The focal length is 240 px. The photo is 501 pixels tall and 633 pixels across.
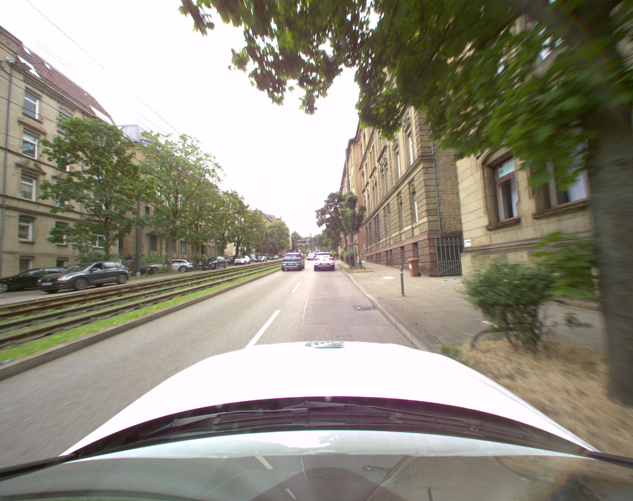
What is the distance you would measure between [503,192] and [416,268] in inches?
198

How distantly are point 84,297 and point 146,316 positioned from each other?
7.65 meters

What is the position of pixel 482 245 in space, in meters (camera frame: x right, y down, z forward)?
(5.51, -0.17, 7.84)

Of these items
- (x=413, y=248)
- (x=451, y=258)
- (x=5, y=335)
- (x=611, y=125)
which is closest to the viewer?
(x=611, y=125)

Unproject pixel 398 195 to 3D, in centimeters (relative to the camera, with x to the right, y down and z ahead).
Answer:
(569, -373, 1652)

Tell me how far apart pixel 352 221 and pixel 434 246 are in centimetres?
675

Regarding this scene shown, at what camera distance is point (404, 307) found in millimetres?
5846

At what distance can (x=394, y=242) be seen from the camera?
17.6 m

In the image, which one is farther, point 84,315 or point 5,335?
point 84,315

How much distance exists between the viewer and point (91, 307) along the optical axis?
761 cm

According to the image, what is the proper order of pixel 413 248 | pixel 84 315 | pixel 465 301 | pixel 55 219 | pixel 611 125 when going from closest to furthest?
pixel 611 125
pixel 465 301
pixel 84 315
pixel 413 248
pixel 55 219

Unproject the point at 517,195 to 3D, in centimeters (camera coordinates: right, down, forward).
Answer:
(535, -144, 625)

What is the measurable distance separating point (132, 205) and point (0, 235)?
9.02 meters

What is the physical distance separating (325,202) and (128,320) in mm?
22906

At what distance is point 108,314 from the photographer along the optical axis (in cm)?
657

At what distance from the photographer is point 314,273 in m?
18.0

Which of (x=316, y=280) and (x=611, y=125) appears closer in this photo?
(x=611, y=125)

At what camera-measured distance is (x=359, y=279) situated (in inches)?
490

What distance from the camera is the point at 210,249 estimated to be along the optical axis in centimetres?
4986

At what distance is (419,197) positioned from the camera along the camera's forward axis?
13433 mm

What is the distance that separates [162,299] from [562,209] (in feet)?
37.8

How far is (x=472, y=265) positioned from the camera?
9.67ft

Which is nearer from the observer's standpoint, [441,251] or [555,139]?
[555,139]
